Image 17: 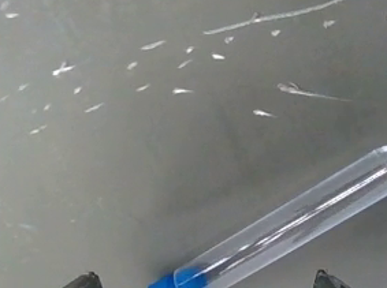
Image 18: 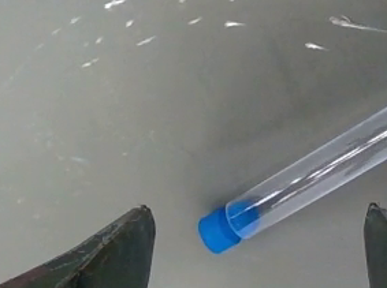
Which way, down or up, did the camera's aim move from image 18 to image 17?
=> up
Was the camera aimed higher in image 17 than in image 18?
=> yes
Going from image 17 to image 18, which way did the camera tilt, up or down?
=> down
